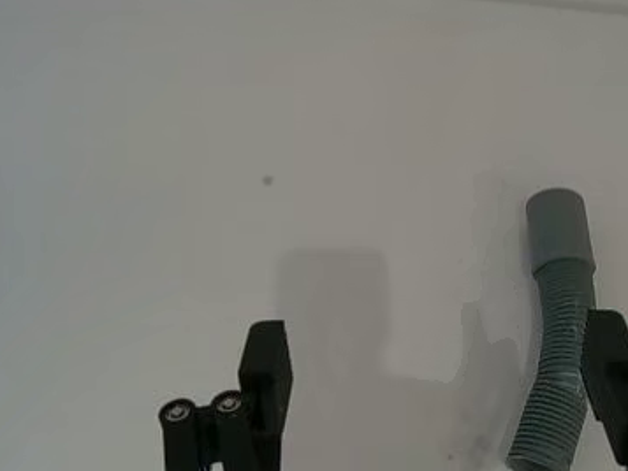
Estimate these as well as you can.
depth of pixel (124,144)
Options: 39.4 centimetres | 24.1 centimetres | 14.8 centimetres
39.4 centimetres
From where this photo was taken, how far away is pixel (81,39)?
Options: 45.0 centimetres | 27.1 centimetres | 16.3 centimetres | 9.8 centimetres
45.0 centimetres
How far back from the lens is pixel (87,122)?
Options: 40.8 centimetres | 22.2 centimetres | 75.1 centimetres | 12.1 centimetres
40.8 centimetres
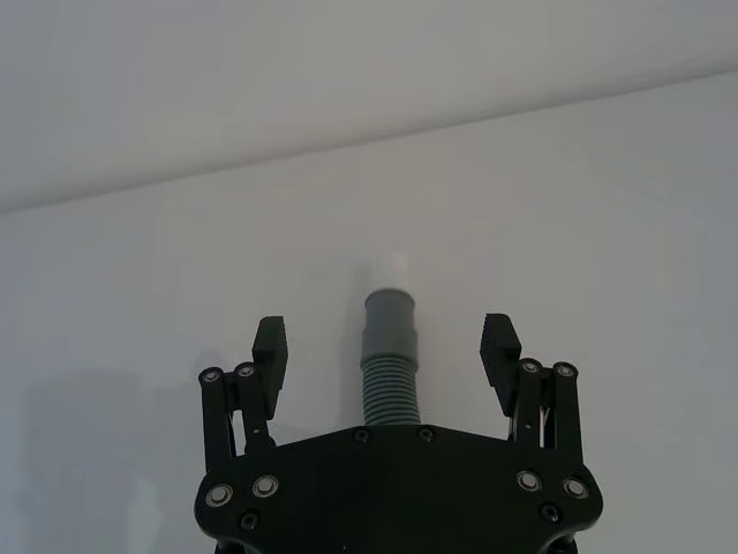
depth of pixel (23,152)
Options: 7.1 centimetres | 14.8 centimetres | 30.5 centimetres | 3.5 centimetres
30.5 centimetres
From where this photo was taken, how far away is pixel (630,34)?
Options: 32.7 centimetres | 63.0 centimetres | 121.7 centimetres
32.7 centimetres
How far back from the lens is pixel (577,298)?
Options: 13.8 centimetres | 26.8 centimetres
26.8 centimetres
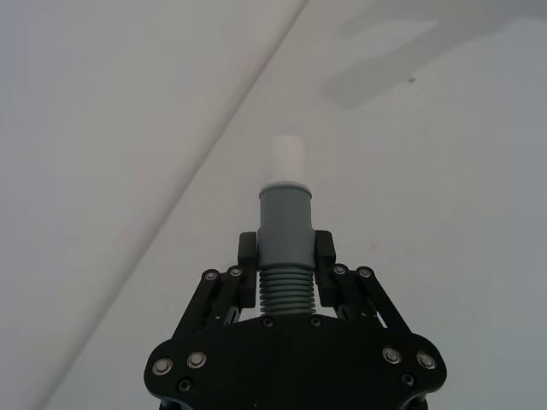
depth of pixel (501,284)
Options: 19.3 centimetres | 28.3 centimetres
19.3 centimetres
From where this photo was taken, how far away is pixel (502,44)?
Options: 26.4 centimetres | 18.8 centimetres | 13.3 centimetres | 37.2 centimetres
26.4 centimetres
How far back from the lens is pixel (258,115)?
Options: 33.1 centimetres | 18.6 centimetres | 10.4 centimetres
33.1 centimetres
